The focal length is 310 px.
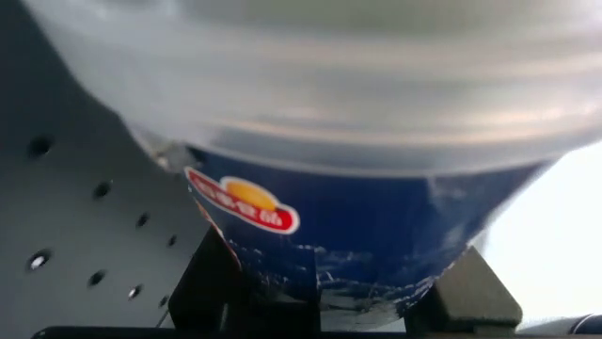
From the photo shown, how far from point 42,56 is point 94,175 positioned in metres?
0.04

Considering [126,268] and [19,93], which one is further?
[126,268]

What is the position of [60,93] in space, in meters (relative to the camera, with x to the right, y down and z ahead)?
(-0.066, -0.022, 0.084)

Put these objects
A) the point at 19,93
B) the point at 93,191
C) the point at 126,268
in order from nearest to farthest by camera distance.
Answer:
the point at 19,93 → the point at 93,191 → the point at 126,268

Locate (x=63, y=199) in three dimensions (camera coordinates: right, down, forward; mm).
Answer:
(-74, 8, 96)

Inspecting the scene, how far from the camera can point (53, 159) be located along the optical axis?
3.50 inches

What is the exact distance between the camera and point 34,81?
7.9 centimetres

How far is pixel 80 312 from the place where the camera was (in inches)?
4.61

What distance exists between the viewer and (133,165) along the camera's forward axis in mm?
114

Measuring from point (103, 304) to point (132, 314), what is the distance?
0.070ft

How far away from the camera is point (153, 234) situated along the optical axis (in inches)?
5.38

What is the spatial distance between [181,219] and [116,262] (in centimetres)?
3.3

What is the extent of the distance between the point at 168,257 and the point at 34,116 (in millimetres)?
90

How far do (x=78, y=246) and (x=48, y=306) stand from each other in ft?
0.07

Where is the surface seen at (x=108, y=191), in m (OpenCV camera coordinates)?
(-0.069, 0.006, 0.109)

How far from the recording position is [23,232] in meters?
0.09

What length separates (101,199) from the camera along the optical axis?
0.353 ft

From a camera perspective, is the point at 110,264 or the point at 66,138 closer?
the point at 66,138

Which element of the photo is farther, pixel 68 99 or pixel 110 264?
pixel 110 264

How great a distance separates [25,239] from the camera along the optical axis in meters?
0.09

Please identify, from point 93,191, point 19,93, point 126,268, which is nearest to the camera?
point 19,93

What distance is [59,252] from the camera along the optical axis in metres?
0.10
